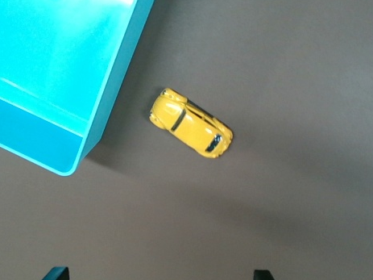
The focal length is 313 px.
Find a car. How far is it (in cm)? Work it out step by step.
Pixel: (190, 133)
Opposite edges: (155, 101), (227, 148)
Apparent size = sqrt((227 - 155)^2 + (148 - 101)^2) = 86 px
Real size ≈ 10.5 cm
Distance from the camera = focal length * real size / apparent size = 313 * 10.5 / 86 = 38.2 cm
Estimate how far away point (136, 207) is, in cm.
44.2
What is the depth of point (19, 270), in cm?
49.4
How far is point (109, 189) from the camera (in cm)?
43.7
